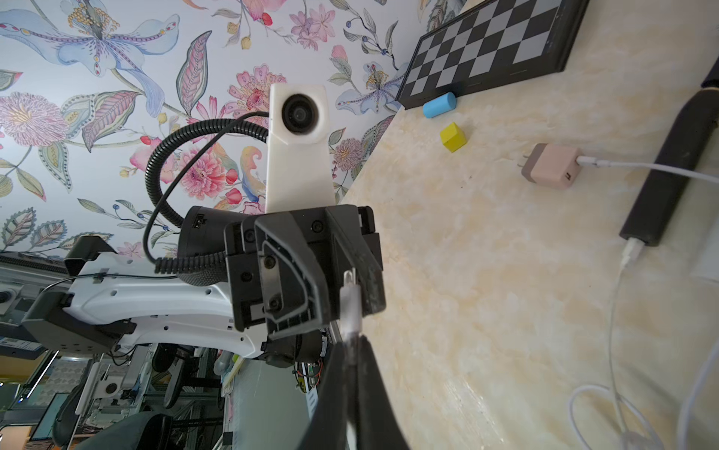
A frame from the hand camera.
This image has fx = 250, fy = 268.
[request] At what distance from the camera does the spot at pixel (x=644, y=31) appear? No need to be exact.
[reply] 28 cm.
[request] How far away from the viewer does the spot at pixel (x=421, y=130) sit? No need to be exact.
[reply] 54 cm.
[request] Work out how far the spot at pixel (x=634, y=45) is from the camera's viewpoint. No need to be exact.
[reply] 29 cm.
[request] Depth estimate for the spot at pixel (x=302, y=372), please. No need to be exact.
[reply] 56 cm.
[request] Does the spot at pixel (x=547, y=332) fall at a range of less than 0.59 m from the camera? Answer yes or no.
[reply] Yes.
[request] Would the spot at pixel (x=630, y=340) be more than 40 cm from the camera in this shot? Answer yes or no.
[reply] No.
